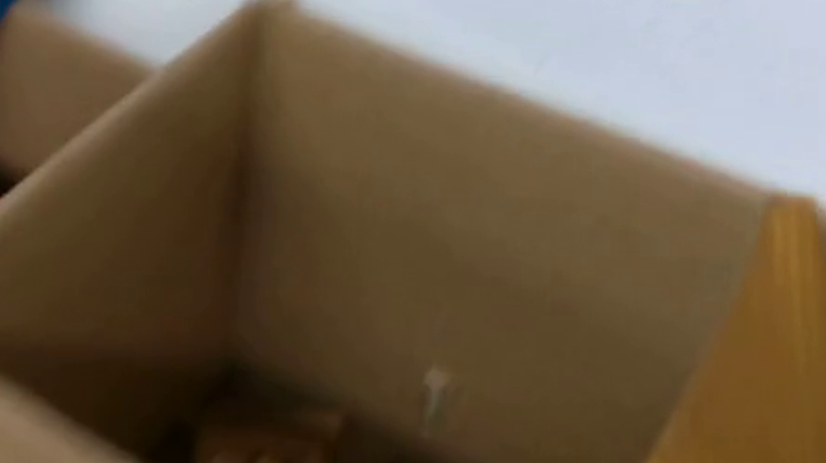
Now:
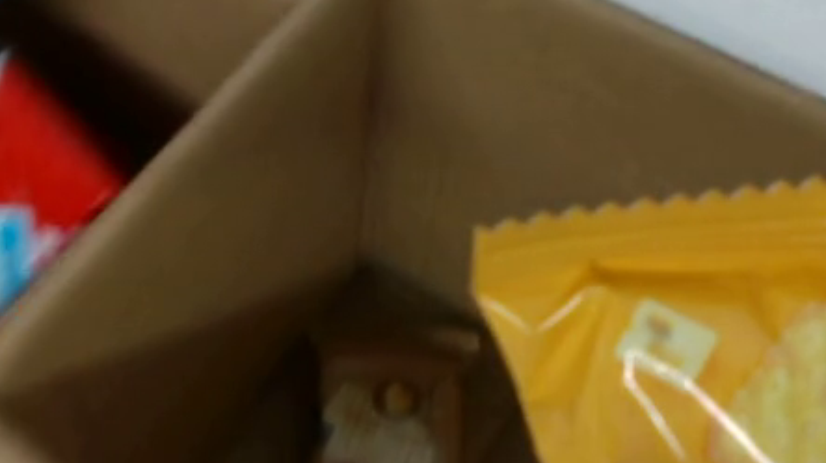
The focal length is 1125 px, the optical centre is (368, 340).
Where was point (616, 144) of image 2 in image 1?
[447, 186]
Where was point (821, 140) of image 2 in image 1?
[604, 153]
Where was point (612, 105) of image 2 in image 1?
[440, 149]
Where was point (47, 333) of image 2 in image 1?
out of view
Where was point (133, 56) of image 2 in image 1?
[24, 169]
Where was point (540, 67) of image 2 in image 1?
[380, 125]
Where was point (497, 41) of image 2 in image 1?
[344, 106]
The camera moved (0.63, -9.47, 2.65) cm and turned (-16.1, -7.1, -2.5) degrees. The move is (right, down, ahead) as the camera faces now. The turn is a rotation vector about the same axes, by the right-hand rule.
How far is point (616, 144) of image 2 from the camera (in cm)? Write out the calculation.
Same point in image 1: (447, 186)
Lens distortion: small
With the camera's turn undone = (447, 186) rotated by (16.1, 7.1, 2.5) degrees = (618, -157)
Disparity in y = -157 - 144 = -301 px
Pixels from centre = -157 - 340 = -497 px
Depth = (focal length * move down - pixels from centre * move ahead) / disparity = (1125 * (-9.47) - (-497) * 2.65) / (-301) = (-10653.75 - (-1317.05)) / (-301) = -9336.7 / (-301) = 31.0 cm
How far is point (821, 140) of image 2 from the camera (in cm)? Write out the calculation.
Same point in image 1: (604, 153)
Lens distortion: small
With the camera's turn undone = (604, 153) rotated by (16.1, 7.1, 2.5) degrees = (802, -196)
Disparity in y = -196 - 140 = -336 px
Pixels from centre = -196 - 340 = -536 px
Depth = (focal length * move down - pixels from centre * move ahead) / disparity = (1125 * (-9.47) - (-536) * 2.65) / (-336) = (-10653.75 - (-1420.4)) / (-336) = -9233.35 / (-336) = 27.5 cm
